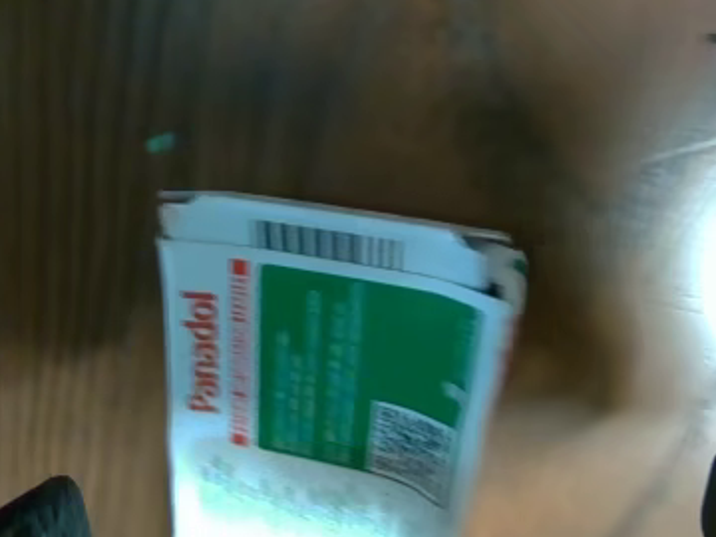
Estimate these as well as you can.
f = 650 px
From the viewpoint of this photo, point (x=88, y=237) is 12.3 cm away.
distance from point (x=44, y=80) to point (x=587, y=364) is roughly 10.7 cm
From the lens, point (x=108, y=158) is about 11.7 cm away.
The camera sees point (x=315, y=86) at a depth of 10.5 cm.
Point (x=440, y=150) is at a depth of 10.5 cm.
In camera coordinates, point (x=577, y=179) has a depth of 10.2 cm.
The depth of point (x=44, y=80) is 11.5 cm.
